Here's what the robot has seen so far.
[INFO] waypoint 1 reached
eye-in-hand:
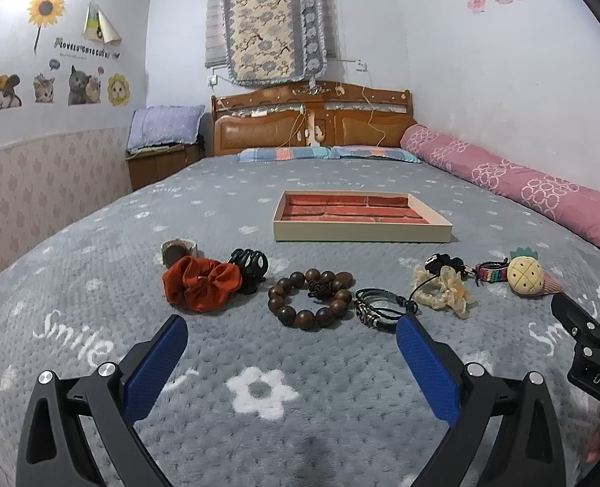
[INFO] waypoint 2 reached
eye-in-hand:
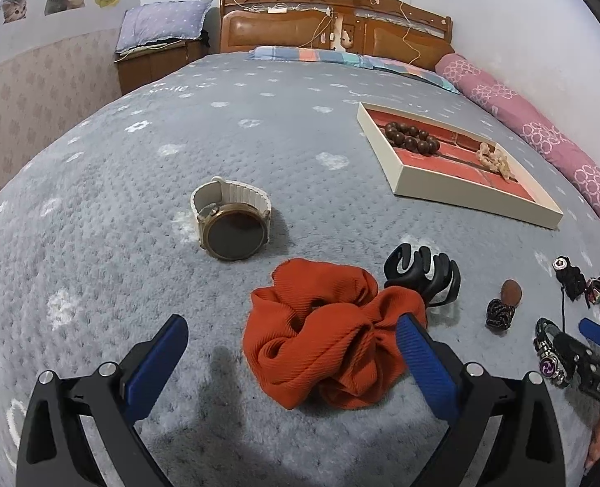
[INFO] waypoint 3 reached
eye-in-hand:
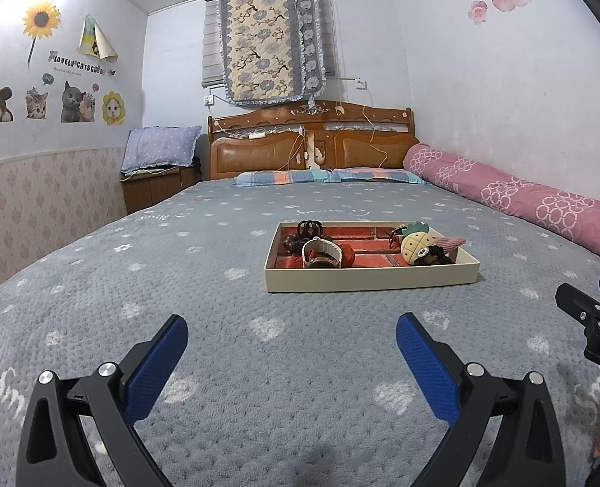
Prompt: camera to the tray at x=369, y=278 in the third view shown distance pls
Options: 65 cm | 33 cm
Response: 33 cm

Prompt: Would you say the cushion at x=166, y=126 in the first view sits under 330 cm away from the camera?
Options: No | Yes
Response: Yes

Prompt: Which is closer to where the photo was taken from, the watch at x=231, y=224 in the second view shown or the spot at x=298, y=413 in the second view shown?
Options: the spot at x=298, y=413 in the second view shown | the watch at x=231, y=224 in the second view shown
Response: the spot at x=298, y=413 in the second view shown

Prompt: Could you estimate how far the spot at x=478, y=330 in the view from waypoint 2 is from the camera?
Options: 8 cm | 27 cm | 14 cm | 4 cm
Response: 14 cm

